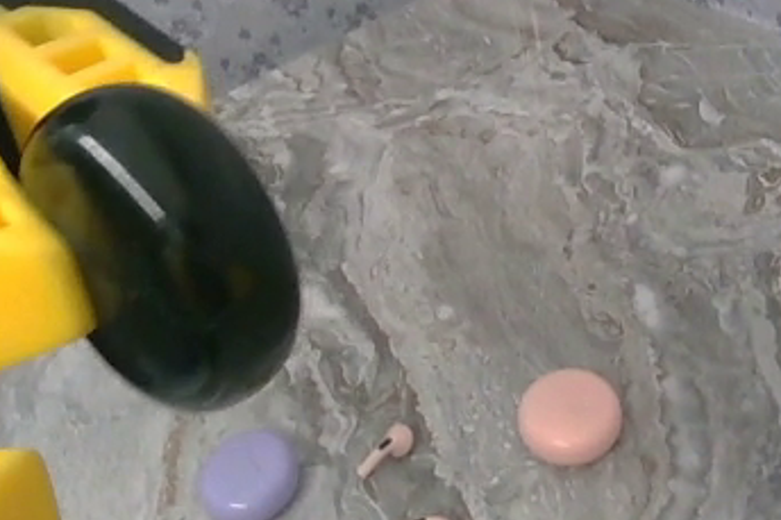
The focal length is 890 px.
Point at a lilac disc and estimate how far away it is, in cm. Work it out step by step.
Location: (253, 471)
Endpoints: (203, 495), (298, 463)
Span in pixels = √((298 − 203)² + (495 − 463)²) = 100 px
True span ≈ 4.7 cm
Distance = focal length × true span ÷ span in pixels = 890 × 4.7 ÷ 100 = 41.8 cm
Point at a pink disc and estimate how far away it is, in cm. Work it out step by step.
Location: (570, 414)
Endpoints: (518, 416), (620, 416)
Span in pixels = 620 − 518 = 102 px
True span ≈ 4.8 cm
Distance = focal length × true span ÷ span in pixels = 890 × 4.8 ÷ 102 = 41.9 cm
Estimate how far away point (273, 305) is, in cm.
11.5
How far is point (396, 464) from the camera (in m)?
0.437
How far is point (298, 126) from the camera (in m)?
0.709
